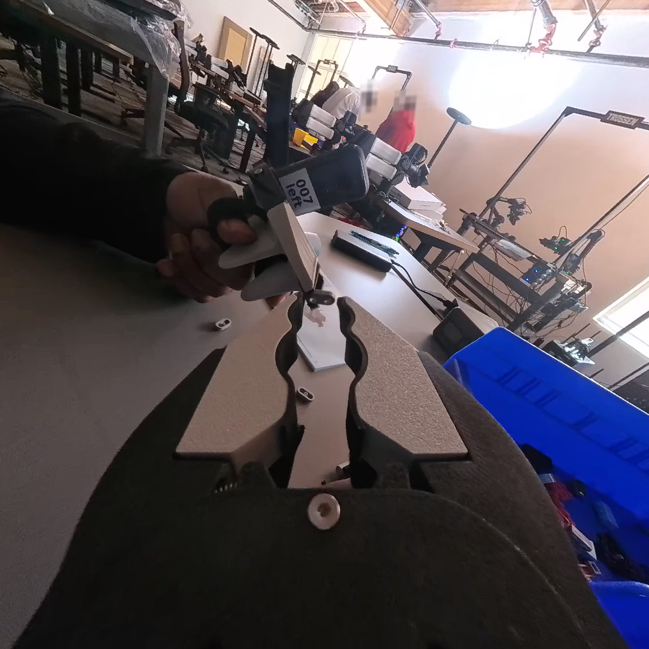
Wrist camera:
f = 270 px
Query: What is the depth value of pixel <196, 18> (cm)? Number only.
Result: 465.9
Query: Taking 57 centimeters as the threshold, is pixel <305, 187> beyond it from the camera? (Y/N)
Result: N
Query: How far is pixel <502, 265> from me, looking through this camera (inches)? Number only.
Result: 132.7
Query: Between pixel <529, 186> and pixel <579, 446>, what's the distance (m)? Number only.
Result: 4.072
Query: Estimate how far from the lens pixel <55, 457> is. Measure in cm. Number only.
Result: 13.3
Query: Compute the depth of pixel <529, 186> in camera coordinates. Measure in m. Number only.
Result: 3.250
